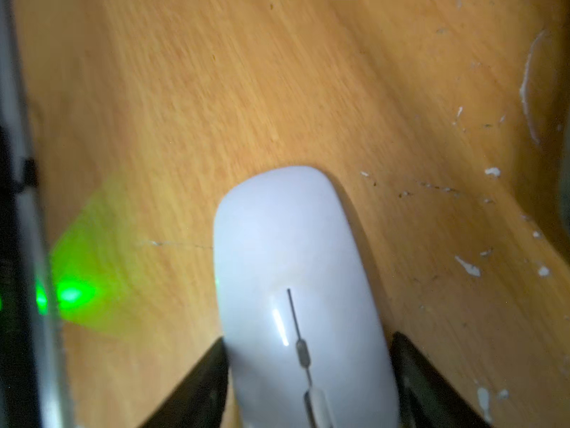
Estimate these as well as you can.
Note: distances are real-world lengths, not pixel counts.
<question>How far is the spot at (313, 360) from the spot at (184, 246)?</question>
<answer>Roughly 3.2 inches</answer>
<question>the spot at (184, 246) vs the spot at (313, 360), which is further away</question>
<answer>The spot at (184, 246)</answer>
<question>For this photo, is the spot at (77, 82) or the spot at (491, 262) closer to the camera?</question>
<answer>The spot at (491, 262)</answer>
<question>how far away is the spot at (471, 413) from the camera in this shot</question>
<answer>Roughly 2.3 inches</answer>
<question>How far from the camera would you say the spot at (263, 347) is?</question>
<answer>Roughly 3.5 inches</answer>
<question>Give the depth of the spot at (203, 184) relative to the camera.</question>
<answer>Roughly 5.2 inches</answer>
